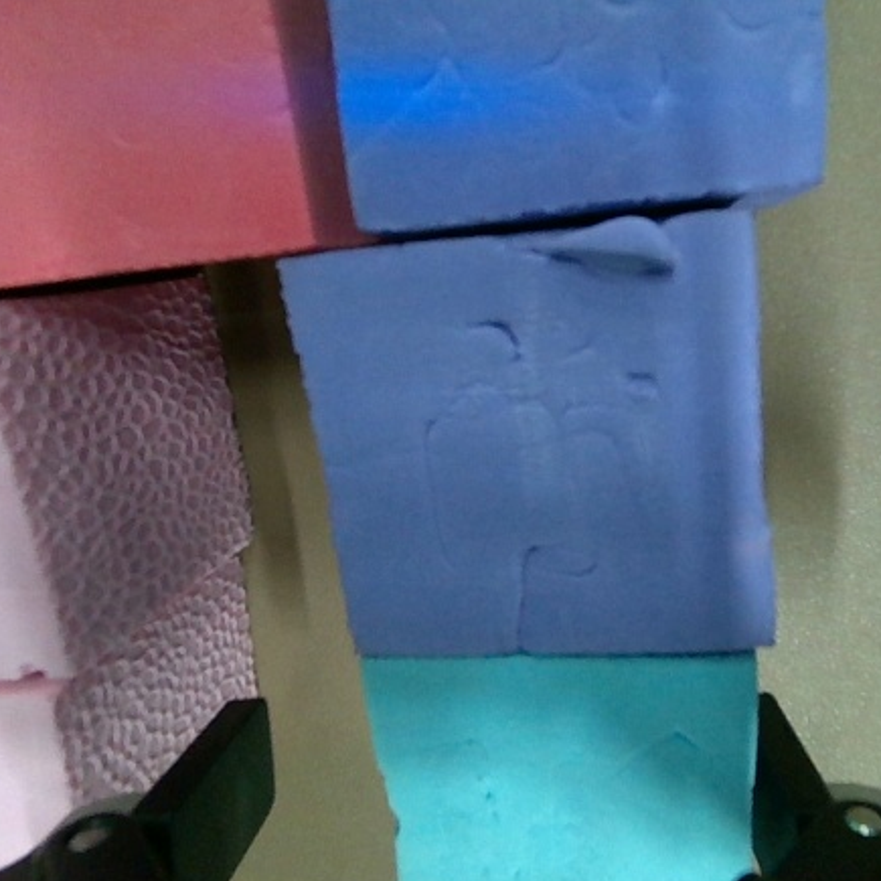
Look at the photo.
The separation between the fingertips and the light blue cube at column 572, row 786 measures 5.0 cm.
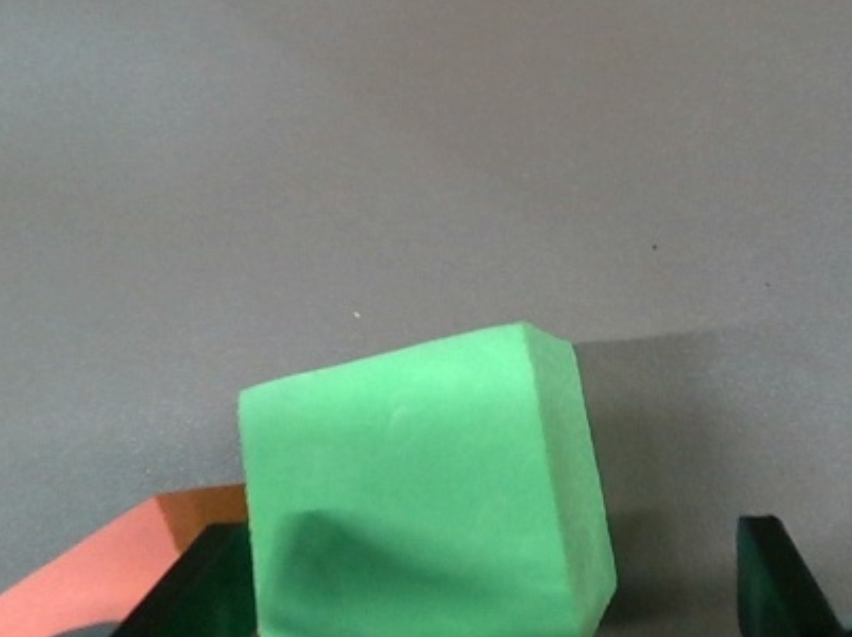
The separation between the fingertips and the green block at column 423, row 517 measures 2.2 cm.
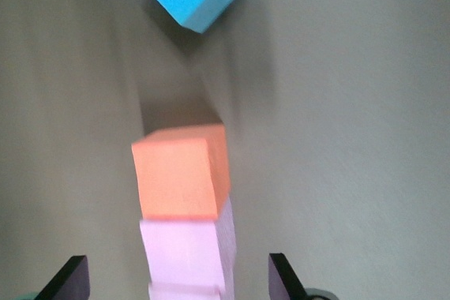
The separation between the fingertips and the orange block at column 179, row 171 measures 6.7 cm.
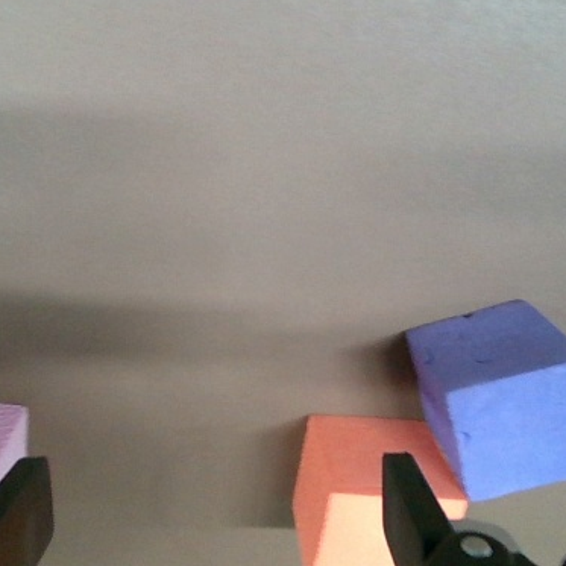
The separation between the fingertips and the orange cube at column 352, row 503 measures 10.8 cm.
